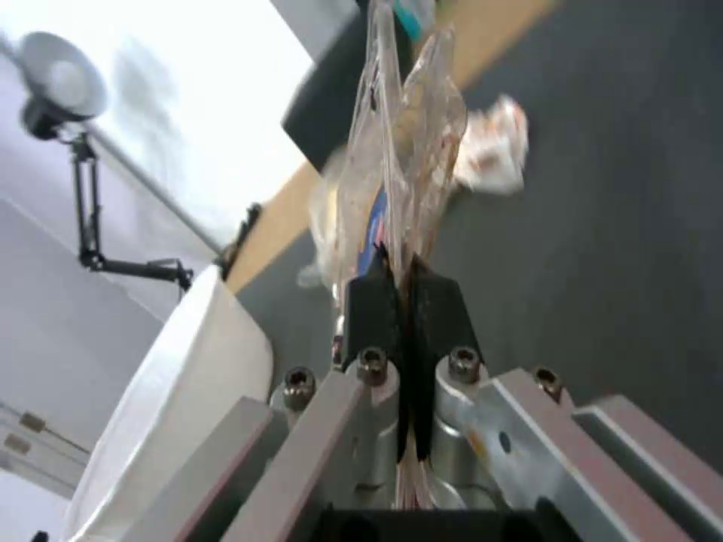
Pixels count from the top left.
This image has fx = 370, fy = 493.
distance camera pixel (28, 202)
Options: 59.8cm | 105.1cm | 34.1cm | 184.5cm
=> 105.1cm
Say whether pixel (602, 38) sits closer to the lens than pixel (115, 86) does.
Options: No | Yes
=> Yes
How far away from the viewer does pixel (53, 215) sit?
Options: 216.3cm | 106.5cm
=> 106.5cm
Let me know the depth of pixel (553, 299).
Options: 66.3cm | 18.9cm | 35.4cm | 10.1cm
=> 18.9cm
